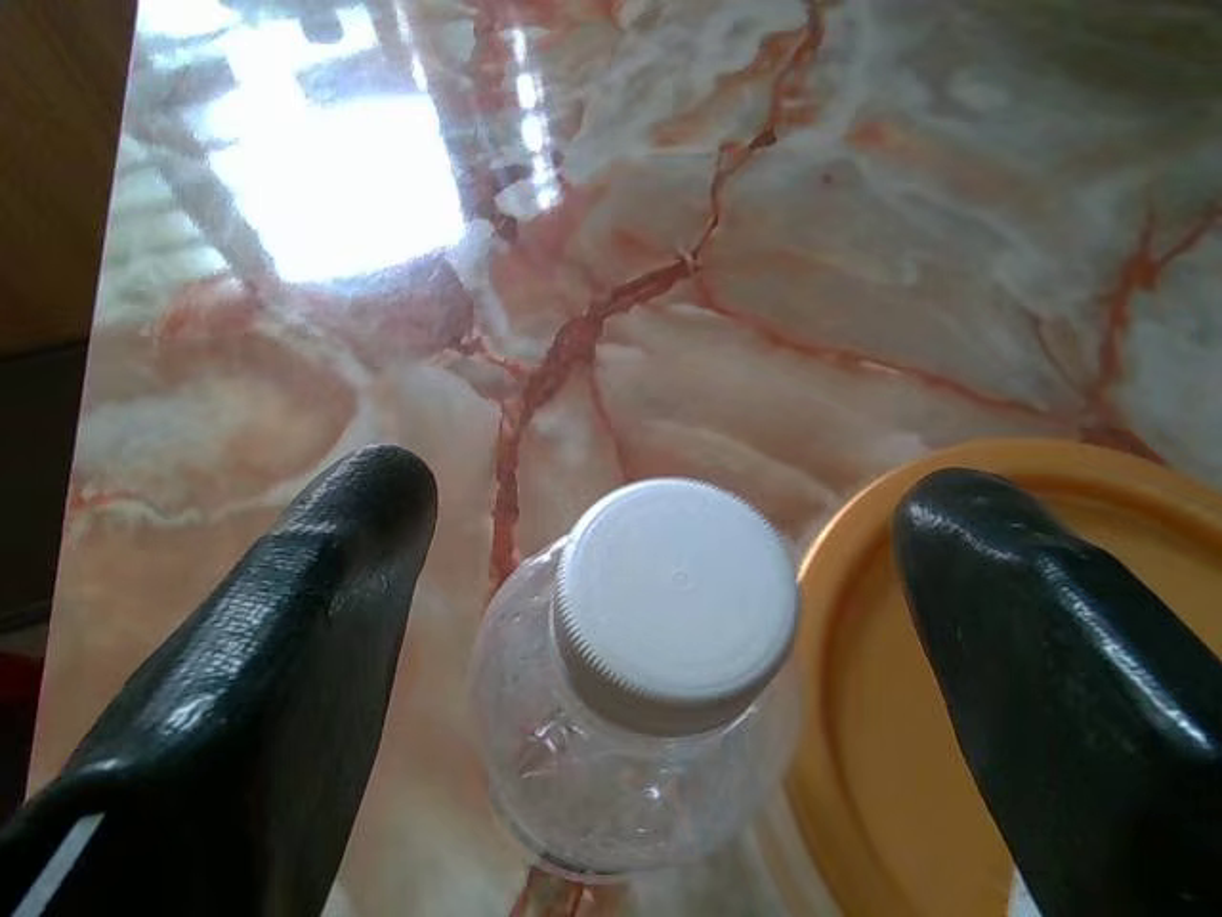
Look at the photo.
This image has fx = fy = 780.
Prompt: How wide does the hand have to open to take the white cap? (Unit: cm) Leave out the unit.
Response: 2.6

